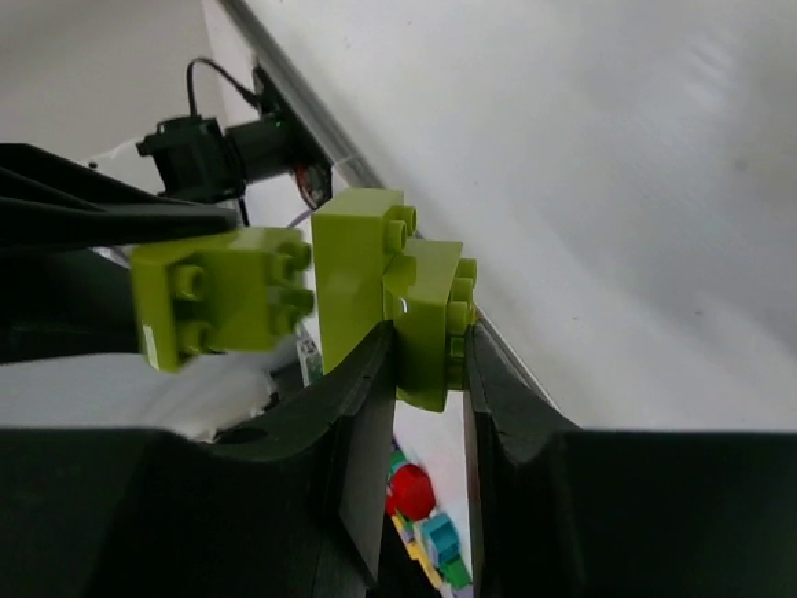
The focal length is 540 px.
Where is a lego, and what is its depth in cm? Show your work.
Pixel: (224, 292)
Endpoints: (215, 235), (234, 349)
Size in the image = sqrt((234 - 215)^2 + (349 - 235)^2) = 116 px
Actual size ≈ 3.4 cm
Distance from the camera = focal length * actual size / size in the image = 540 * 3.4 / 116 = 15.8 cm
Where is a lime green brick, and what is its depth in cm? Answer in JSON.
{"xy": [364, 226], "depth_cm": 13.7}
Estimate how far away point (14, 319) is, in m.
0.143
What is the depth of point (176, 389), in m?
2.728
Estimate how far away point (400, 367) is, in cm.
13.9
